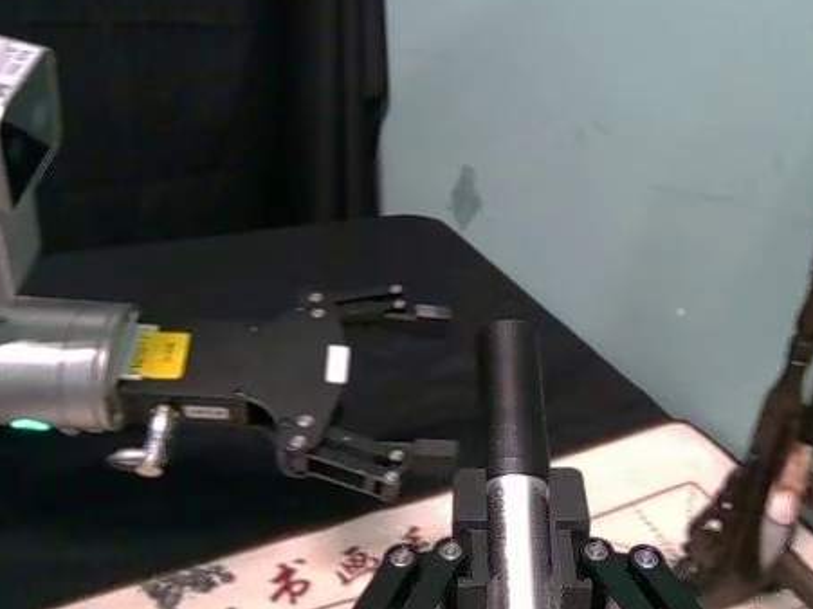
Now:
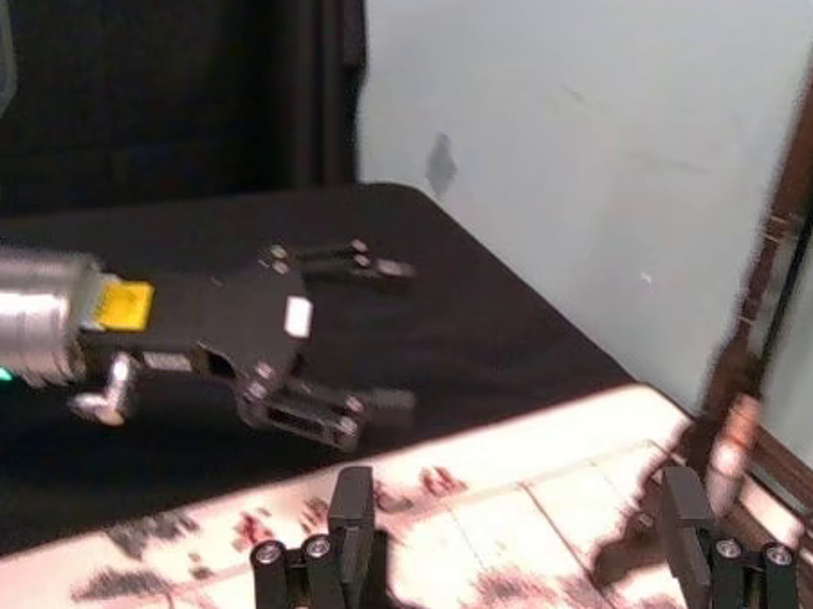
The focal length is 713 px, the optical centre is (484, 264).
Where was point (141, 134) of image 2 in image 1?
[165, 170]
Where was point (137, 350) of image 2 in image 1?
[177, 401]
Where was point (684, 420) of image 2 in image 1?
[729, 464]
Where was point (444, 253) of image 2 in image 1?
[470, 286]
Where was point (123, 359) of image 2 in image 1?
[163, 411]
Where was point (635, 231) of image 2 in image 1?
[668, 265]
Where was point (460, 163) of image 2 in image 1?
[485, 195]
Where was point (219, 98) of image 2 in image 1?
[241, 133]
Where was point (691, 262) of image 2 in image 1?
[727, 296]
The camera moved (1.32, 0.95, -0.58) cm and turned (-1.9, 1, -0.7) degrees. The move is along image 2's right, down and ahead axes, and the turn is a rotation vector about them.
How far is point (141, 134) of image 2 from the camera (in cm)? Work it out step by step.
In image 1: (165, 170)
Lens distortion: small
With the camera's turn undone = (165, 170) rotated by (1.9, -1, 0.7) degrees = (150, 141)
Parallax in x = 150 - 141 = 9 px, too small to triangulate
Estimated depth ≈ 86.8 cm
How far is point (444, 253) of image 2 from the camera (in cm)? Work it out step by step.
In image 1: (470, 286)
Lens distortion: small
With the camera's turn undone = (470, 286) rotated by (1.9, -1, 0.7) degrees = (457, 262)
Parallax in x = 457 - 444 = 13 px
Pixels from centre = 457 - 484 = -27 px
Depth = (focal length · move right - pixels from centre · move ahead) / parallax = (713 · 1.32 - (-27) · (-0.58)) / 13 = (941.16 - 15.66) / 13 = 925.5 / 13 = 71.2 cm
